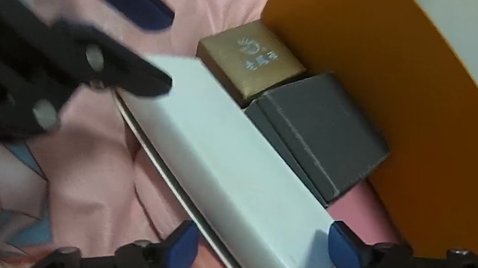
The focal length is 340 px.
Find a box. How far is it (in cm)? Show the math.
Position in the image: (310, 119)
Opposite edges: (283, 85), (359, 181)
Span in the image = √((359 − 283)² + (181 − 85)²) = 122 px
Physical span ≈ 7.8 cm
Distance = focal length × physical span / span in the image = 340 × 7.8 / 122 = 21.7 cm
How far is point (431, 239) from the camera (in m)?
0.24
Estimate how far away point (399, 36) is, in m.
0.20
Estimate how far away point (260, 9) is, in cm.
30.3
